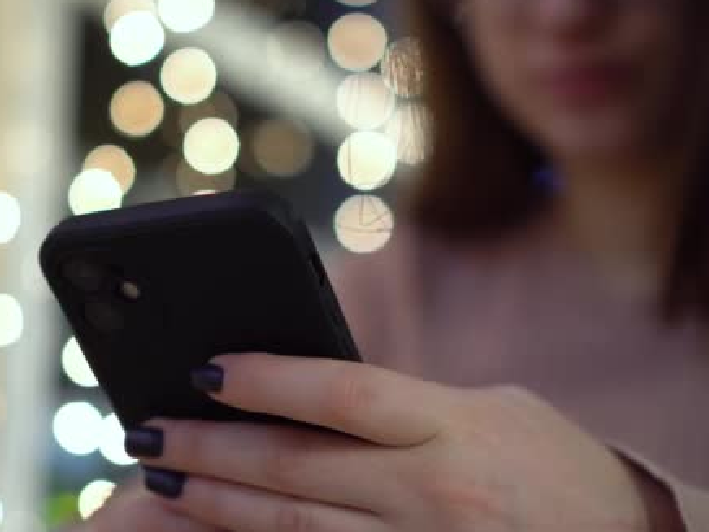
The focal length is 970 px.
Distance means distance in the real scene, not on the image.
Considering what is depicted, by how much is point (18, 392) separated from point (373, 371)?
109cm

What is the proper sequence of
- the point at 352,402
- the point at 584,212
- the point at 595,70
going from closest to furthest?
1. the point at 352,402
2. the point at 595,70
3. the point at 584,212

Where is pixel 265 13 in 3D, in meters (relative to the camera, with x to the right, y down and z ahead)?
(-0.10, -0.29, 1.13)

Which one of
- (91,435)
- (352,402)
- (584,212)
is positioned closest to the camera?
(352,402)

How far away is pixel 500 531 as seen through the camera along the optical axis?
31 cm

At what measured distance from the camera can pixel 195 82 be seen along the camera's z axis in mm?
1339

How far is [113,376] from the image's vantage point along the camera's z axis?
360 millimetres

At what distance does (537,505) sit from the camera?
321 millimetres

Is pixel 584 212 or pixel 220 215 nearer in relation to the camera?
pixel 220 215

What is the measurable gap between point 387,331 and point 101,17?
2.67 feet

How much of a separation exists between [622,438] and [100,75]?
972 millimetres

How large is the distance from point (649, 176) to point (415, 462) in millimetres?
477

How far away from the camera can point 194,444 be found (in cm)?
33

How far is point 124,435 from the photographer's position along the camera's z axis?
1.16 feet

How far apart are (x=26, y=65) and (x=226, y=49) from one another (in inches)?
11.0

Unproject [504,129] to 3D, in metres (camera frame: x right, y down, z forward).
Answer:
(0.13, -0.12, 0.83)

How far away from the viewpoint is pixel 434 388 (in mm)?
313

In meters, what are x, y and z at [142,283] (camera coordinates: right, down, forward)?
(-0.07, 0.01, 0.33)

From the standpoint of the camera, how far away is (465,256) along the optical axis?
0.84 metres

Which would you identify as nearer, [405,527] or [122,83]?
[405,527]

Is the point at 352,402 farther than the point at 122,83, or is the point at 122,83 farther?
the point at 122,83

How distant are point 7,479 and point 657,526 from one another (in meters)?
1.10

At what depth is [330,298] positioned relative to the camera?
1.05 ft
